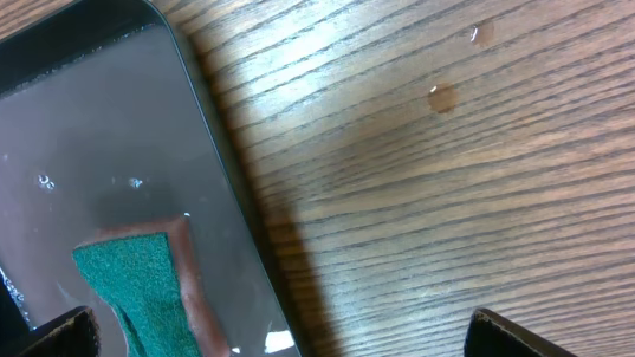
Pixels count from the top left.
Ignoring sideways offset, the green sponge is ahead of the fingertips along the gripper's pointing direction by 9 cm.
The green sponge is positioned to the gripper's left.
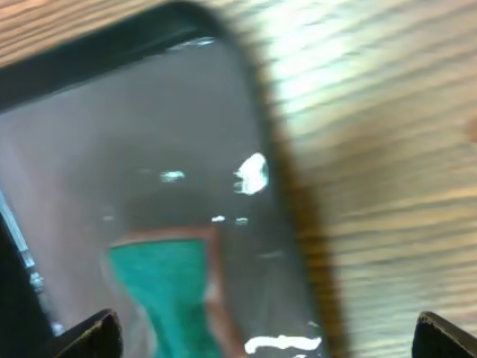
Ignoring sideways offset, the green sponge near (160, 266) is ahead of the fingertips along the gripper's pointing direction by 8 cm.
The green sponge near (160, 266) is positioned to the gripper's left.
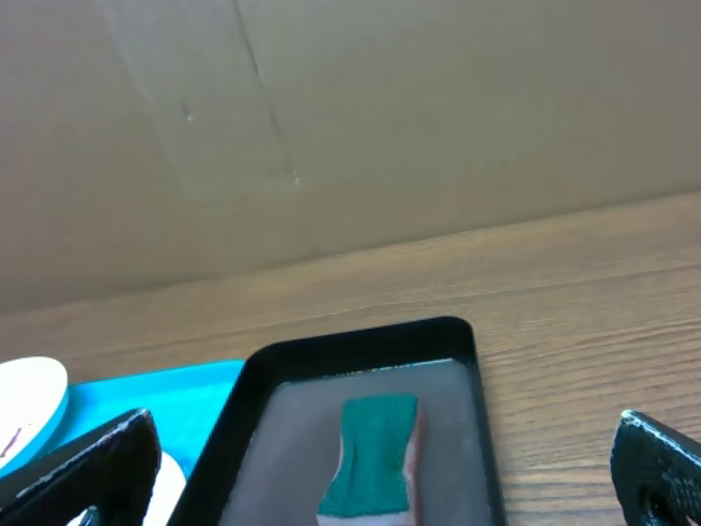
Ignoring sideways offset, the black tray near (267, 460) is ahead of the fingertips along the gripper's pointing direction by 18 cm.
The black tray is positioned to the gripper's left.
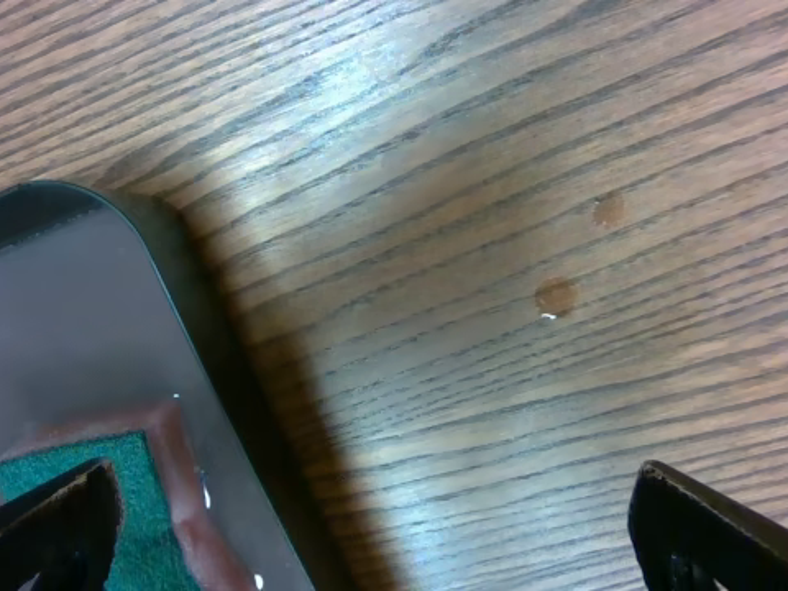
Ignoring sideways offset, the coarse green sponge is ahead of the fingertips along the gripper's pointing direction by 5 cm.
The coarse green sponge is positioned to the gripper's left.
